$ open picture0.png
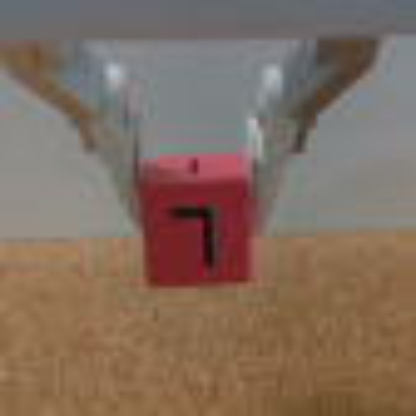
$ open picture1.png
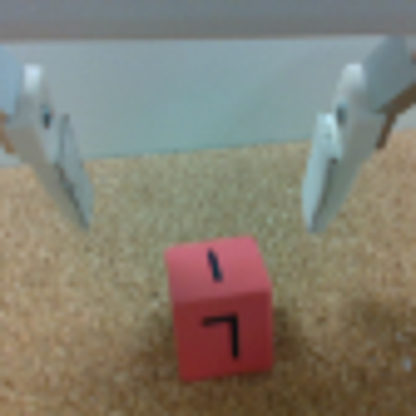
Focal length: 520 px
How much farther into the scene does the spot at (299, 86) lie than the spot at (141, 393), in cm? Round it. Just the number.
17
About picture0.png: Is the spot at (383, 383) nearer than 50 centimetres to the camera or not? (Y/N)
Y
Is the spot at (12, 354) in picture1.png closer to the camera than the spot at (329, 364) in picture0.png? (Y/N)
Y
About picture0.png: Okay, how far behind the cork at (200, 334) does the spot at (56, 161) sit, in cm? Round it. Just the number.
7
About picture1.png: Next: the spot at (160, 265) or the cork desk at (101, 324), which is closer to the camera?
cork desk at (101, 324)
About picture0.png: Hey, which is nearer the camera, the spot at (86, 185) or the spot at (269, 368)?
spot at (269, 368)
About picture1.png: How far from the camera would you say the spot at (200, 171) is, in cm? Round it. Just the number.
34
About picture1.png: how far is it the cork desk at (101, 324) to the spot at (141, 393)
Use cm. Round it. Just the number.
4
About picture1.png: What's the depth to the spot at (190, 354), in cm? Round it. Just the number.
18
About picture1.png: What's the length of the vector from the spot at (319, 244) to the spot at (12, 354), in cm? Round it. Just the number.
14
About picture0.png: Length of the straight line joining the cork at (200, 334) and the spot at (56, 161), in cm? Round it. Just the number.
17
